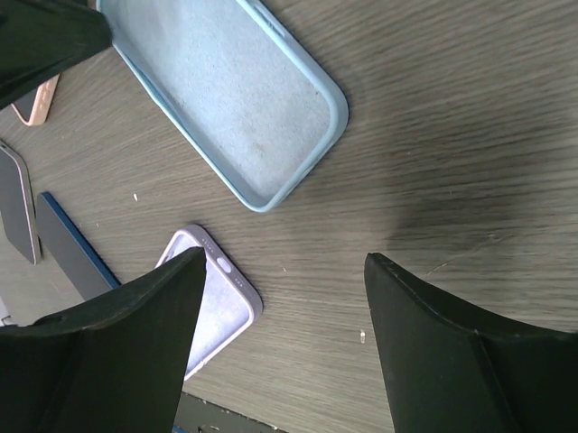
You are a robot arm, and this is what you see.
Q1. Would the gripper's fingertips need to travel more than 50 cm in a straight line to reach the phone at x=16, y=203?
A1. No.

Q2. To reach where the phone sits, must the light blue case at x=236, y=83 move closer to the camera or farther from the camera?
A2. Farther.

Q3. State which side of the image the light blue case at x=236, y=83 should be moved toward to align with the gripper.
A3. Right.

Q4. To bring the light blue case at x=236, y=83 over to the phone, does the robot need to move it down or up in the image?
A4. Down.

